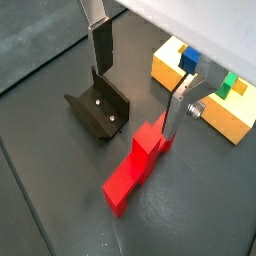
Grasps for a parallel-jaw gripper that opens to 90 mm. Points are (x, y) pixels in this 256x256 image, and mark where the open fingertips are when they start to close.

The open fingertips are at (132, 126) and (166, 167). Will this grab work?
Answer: Yes

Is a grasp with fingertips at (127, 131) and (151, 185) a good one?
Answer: Yes

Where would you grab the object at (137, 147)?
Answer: [[119, 142], [149, 185]]

